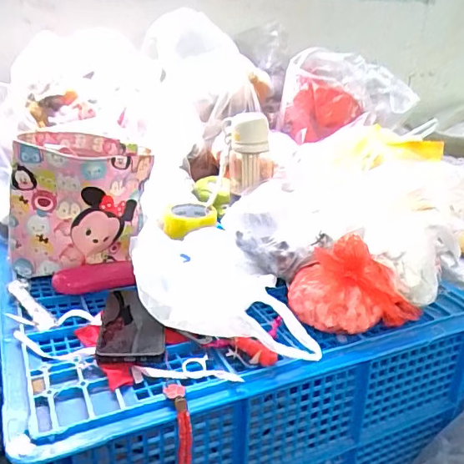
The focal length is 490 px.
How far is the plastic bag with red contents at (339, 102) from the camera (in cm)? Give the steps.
Edge pixels: (281, 98), (419, 98)
Real size ≈ 36.6 cm
Apparent size = 419 − 281 = 138 px
Distance = focal length × real size ÷ apparent size = 490 × 36.6 ÷ 138 = 130.0 cm
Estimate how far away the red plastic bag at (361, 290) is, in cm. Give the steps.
Edge pixels: (334, 242), (398, 326)
Real size ≈ 14.4 cm
Apparent size = √((398 − 334)² + (326 − 242)²) = 106 px
Distance = focal length × real size ÷ apparent size = 490 × 14.4 ÷ 106 = 66.6 cm
